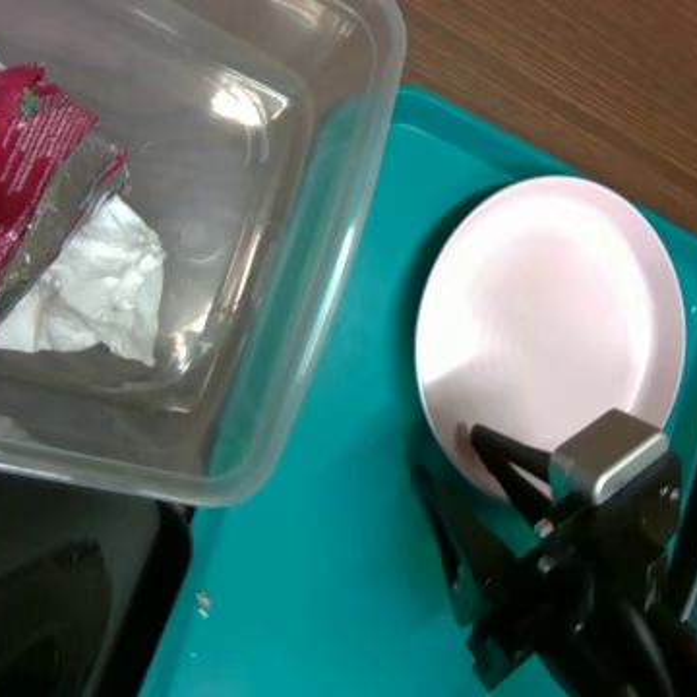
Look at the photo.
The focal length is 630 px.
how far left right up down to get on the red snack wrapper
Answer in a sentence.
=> The gripper is lined up with the red snack wrapper once it moves 13.4 cm to the left and 3.2 cm up.
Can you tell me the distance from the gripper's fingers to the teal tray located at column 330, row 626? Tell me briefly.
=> Distance from the fingertips to the teal tray: 26.7 cm.
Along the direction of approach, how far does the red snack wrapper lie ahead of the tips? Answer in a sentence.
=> Looking down the gripper's axis, the fingertips are behind the red snack wrapper by 14.4 cm.
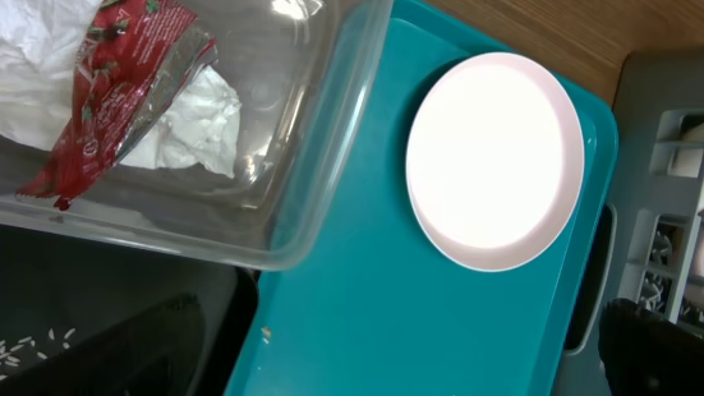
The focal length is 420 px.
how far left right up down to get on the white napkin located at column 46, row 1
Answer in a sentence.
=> The gripper is lined up with the white napkin once it moves 18.8 cm to the left and 5.5 cm up.
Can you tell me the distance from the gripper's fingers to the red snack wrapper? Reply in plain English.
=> Distance from the fingertips to the red snack wrapper: 20.0 cm.
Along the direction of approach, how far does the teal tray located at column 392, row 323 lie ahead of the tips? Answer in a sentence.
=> Looking down the gripper's axis, the fingertips are behind the teal tray by 18.4 cm.
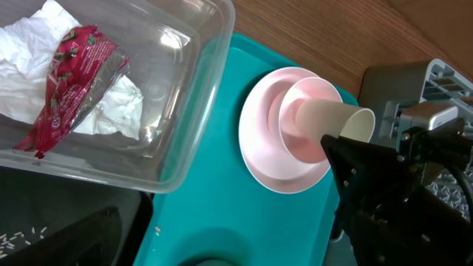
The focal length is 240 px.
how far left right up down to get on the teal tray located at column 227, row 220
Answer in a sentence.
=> The gripper is lined up with the teal tray once it moves 1.5 cm to the left and 19.1 cm down.
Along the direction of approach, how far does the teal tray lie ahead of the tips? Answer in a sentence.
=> Looking down the gripper's axis, the fingertips are behind the teal tray by 18.4 cm.
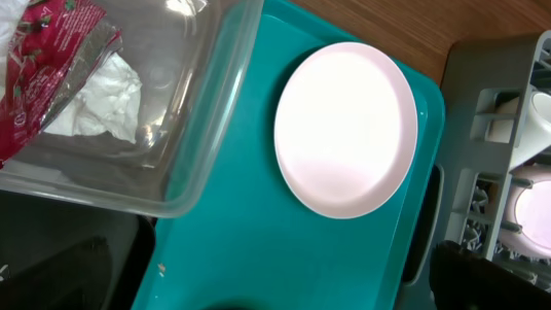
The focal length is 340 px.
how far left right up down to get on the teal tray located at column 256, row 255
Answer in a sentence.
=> The gripper is lined up with the teal tray once it moves 1.7 cm to the left and 19.1 cm down.
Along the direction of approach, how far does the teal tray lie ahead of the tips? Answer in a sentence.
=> Looking down the gripper's axis, the fingertips are behind the teal tray by 18.4 cm.
